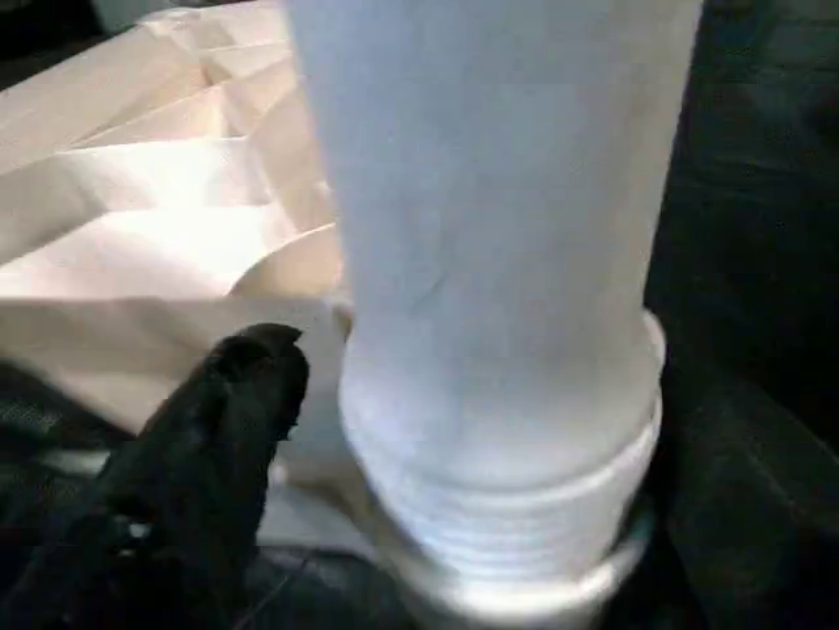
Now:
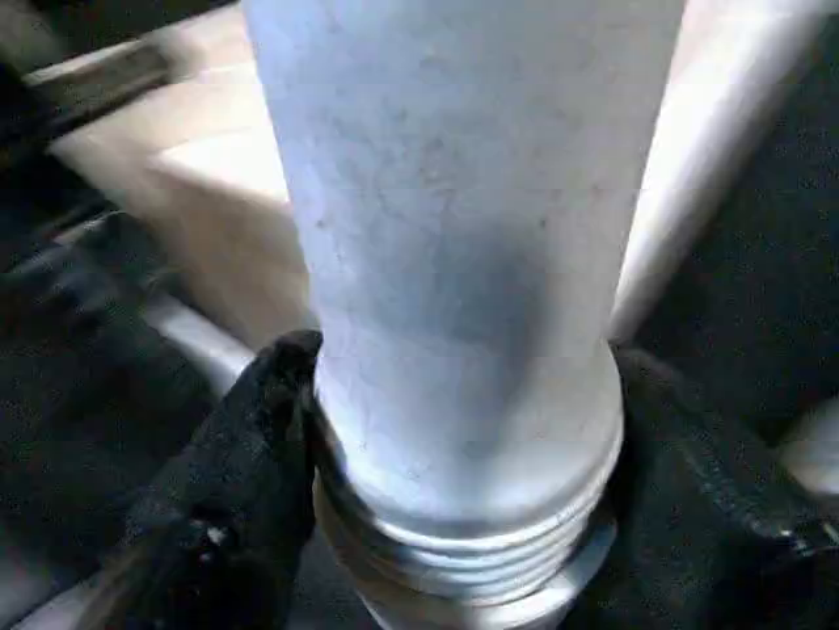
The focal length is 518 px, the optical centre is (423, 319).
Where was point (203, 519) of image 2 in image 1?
on the gripper
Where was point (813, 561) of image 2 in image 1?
on the gripper
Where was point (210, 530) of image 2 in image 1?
on the gripper
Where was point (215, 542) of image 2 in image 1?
on the gripper
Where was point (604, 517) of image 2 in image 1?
on the gripper
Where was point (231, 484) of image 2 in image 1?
on the gripper
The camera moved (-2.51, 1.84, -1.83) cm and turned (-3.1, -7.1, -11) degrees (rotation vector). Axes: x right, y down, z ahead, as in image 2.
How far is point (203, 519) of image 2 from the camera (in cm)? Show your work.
Match in image 1: it moves with the camera, so can't triangulate
Depth by eye ≈ 5.7 cm
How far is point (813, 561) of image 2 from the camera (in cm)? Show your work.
Match in image 1: it moves with the camera, so can't triangulate
Depth by eye ≈ 5.3 cm
